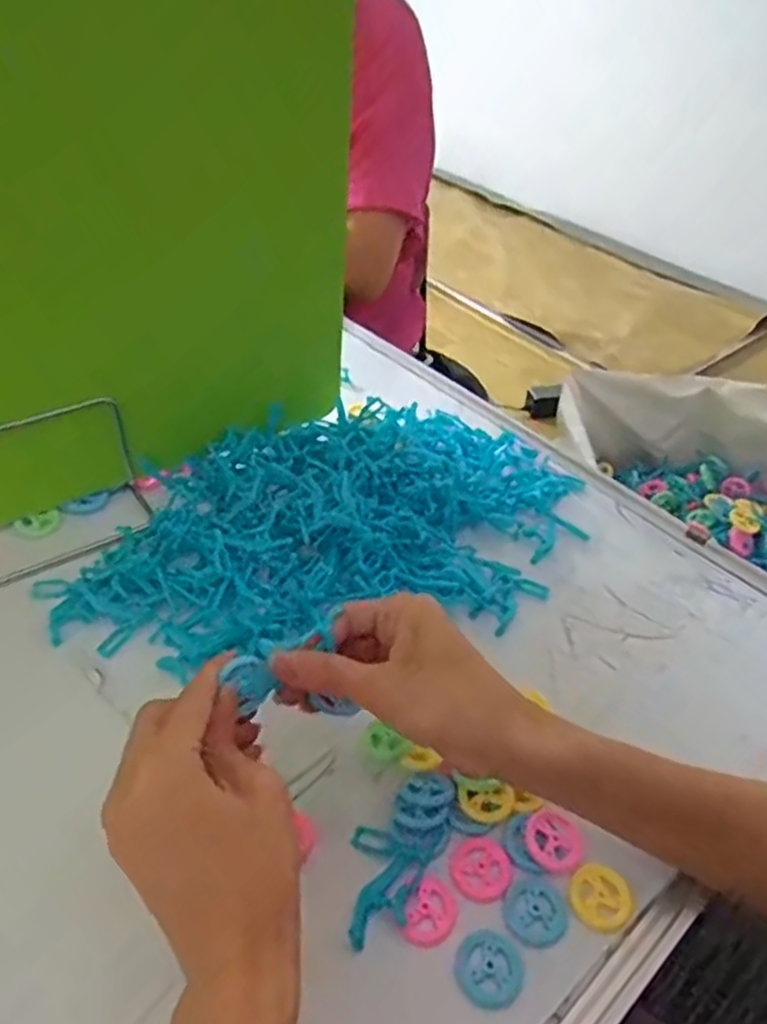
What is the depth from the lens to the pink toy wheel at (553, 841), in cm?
36.5
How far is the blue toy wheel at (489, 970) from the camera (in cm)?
32.5
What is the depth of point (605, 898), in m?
0.350
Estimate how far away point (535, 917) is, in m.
0.343
